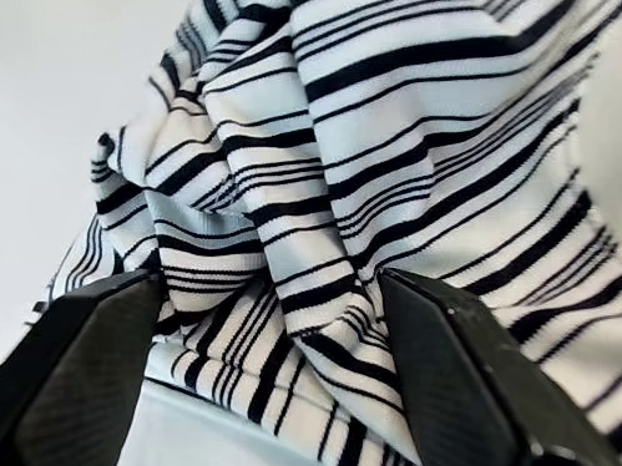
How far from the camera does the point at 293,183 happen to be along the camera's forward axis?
0.094m

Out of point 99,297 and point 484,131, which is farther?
point 484,131

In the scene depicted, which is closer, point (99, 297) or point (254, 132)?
point (99, 297)

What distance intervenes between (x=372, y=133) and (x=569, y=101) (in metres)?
0.048

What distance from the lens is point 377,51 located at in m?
0.086

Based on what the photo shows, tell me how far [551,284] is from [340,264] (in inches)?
1.91

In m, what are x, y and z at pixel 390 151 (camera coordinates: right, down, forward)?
(0.019, -0.019, 0.093)

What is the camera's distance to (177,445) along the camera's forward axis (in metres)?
0.093

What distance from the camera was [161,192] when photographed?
9.4cm

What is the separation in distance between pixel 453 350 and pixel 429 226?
4.2 cm

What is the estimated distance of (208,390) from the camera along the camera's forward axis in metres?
0.098

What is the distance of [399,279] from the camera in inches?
3.41

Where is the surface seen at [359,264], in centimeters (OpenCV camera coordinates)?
(1.2, 0.8, 9.8)

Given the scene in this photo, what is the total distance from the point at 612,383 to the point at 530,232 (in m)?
0.036

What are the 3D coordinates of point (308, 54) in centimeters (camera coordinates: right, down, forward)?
(-0.1, -3.9, 8.7)

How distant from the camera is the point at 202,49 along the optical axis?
10.6cm

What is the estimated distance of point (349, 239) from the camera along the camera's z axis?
3.81 inches

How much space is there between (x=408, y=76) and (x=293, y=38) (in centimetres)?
2.7

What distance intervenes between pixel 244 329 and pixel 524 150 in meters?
0.083

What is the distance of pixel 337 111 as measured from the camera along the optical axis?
0.088 metres
